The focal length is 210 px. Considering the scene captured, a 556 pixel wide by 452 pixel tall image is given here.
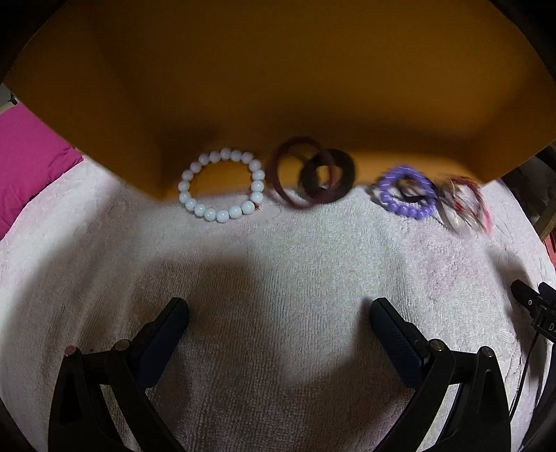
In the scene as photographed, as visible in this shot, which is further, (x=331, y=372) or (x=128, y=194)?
(x=128, y=194)

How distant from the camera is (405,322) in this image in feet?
0.248

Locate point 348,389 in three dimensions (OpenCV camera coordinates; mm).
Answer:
(33, 69, 76)

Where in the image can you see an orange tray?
(278, 70)

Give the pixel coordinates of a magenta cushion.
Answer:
(28, 156)

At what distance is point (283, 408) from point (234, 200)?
14.0cm

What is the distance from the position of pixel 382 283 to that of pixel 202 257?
0.362ft

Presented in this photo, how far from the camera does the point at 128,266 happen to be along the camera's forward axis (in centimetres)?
12.1

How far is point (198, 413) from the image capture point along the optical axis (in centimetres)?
6.8

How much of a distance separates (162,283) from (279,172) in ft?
0.384

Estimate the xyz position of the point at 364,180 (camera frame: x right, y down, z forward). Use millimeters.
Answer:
(74, -50, 168)

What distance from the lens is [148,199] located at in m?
0.166

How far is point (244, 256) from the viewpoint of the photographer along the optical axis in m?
0.127

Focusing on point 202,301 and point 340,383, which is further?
point 202,301

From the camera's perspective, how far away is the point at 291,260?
0.125m

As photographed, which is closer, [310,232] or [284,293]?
[284,293]

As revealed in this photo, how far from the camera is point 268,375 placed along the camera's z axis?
3.26 inches

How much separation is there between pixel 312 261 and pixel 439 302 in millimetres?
89

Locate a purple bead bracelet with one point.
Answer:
[407,193]

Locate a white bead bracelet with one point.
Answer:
[221, 184]

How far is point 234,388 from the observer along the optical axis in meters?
0.078
